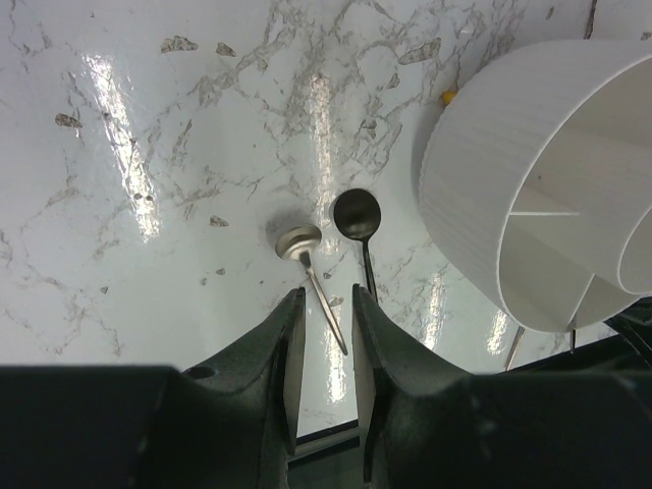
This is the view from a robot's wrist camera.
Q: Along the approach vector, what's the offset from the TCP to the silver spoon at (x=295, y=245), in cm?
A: 7.3 cm
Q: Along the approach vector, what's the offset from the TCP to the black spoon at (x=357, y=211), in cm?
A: 9.4 cm
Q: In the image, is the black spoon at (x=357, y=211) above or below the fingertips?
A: above
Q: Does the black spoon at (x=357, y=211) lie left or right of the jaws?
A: right
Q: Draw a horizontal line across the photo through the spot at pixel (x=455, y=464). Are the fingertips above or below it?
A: above
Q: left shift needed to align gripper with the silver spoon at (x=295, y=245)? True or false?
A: true
